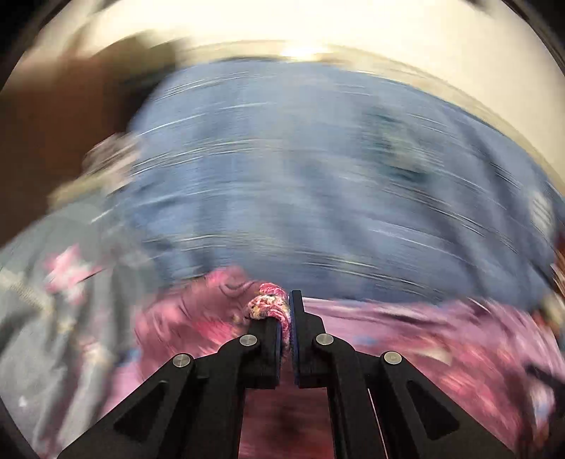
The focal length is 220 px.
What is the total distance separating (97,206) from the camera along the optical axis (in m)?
0.28

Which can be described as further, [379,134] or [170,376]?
[379,134]

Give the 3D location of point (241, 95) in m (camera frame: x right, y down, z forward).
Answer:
(-0.057, -0.192, 0.236)

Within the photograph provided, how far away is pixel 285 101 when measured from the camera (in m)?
0.23

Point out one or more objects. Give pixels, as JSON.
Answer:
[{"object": "grey garment", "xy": [53, 317]}]

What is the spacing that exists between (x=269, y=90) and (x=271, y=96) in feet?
0.04

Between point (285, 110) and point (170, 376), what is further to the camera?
point (285, 110)

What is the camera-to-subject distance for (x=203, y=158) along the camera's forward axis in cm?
25.1

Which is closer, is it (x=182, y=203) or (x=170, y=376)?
(x=170, y=376)

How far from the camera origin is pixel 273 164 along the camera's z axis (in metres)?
0.24

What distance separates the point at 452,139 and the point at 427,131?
0.139 ft

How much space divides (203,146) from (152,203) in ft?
0.35

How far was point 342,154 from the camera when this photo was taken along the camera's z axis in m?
0.23

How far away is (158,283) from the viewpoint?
270mm

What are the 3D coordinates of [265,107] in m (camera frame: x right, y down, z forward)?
(-0.024, -0.166, 0.234)

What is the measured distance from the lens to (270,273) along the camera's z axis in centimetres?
26.2

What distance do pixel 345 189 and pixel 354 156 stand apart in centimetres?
4.0

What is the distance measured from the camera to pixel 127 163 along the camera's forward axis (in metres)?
0.27
